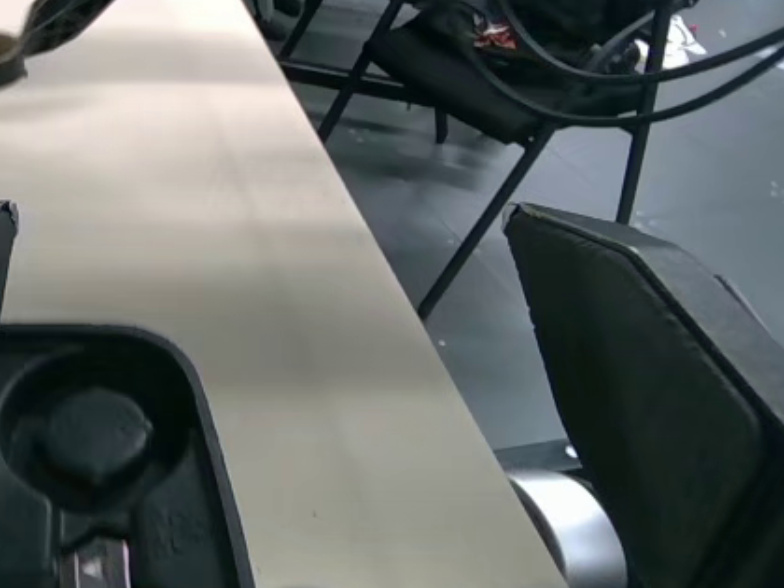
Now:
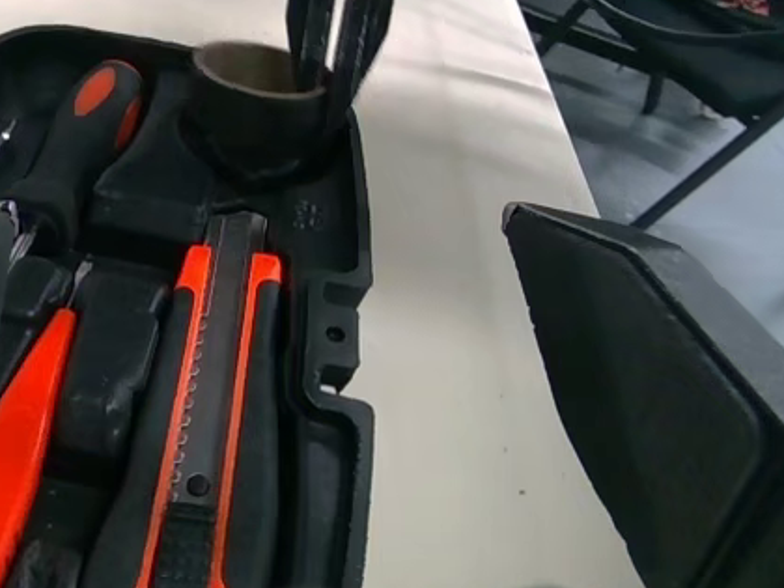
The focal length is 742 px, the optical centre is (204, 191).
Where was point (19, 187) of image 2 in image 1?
out of view
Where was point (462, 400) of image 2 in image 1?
out of view
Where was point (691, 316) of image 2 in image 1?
on the gripper
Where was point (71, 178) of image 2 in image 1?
out of view
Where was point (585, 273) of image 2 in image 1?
on the gripper
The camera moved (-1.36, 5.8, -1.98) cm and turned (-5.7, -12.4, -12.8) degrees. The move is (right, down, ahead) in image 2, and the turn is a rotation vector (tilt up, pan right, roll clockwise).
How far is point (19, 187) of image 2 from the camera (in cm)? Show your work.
In image 1: out of view, so can't triangulate
Depth by eye ≈ 21.8 cm
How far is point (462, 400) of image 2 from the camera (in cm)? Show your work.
In image 1: out of view, so can't triangulate
Depth by eye ≈ 20.5 cm
